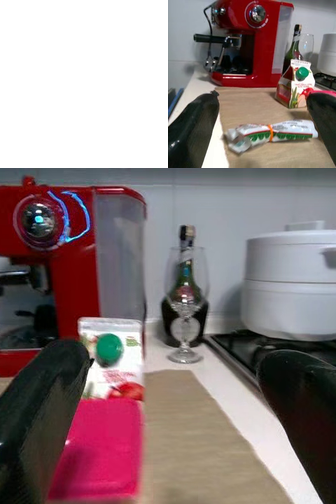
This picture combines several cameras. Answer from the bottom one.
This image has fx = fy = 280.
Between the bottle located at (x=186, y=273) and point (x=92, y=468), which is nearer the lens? point (x=92, y=468)
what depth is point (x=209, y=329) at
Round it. 26 inches
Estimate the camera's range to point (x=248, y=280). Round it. 21 inches
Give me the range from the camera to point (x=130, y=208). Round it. 16 inches
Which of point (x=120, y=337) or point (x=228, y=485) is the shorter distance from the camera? point (x=228, y=485)
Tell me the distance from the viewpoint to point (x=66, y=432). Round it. 3 inches
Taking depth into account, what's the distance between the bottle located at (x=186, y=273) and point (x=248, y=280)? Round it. 5 inches
